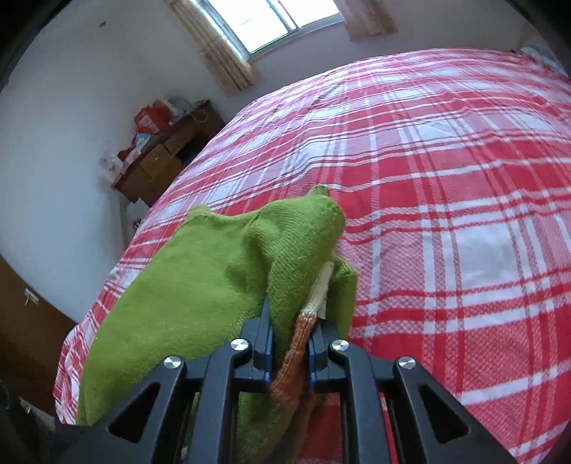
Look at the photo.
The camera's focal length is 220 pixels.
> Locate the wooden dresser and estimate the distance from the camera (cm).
[160, 157], 143.9 cm
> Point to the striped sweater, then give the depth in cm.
Not in the image
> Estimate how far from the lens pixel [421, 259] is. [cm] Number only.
11.5
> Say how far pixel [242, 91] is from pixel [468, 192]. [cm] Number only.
222.3
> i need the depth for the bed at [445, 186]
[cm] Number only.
13.4
